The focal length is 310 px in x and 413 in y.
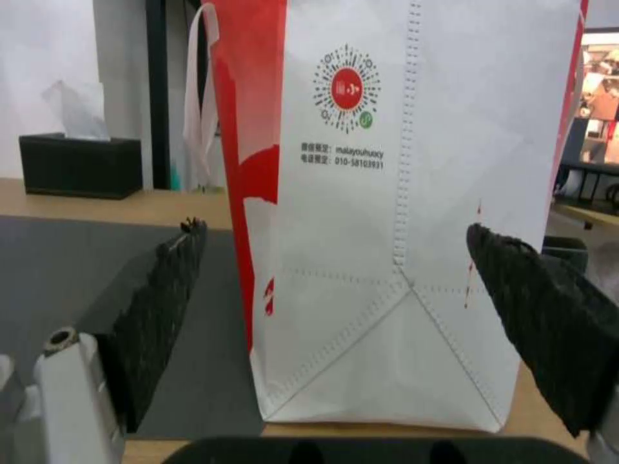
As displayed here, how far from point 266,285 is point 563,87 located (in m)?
0.227

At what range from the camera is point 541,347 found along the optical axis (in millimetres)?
87

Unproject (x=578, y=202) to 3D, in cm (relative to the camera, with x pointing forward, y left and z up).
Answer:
(121.3, -104.1, 8.8)

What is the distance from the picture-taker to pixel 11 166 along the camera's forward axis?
0.806 meters

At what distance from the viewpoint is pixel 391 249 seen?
218mm

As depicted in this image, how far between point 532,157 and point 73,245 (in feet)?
2.031

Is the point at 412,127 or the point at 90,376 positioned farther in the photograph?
the point at 412,127

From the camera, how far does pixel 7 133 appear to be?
2.581ft

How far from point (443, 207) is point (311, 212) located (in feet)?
0.295

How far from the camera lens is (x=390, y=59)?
207mm

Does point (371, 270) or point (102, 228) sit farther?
point (102, 228)

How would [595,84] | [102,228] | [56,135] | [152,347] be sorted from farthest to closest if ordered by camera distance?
[595,84] → [56,135] → [102,228] → [152,347]

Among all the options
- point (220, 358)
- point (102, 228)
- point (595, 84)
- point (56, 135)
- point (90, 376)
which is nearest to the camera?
point (90, 376)

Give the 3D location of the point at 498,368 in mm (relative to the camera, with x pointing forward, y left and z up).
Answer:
(232, -139, -76)

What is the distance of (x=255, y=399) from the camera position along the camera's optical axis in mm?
261

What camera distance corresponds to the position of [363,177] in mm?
215

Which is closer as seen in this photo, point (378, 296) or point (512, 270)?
point (512, 270)

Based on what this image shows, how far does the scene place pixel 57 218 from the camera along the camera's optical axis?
59.3 centimetres

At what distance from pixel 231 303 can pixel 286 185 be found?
20.3 centimetres

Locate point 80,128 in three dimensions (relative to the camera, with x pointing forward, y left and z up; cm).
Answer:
(72.9, 54.3, 18.4)

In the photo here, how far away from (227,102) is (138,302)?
17.7 centimetres

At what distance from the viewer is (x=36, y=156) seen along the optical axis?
68.9cm

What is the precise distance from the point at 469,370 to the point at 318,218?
0.456ft
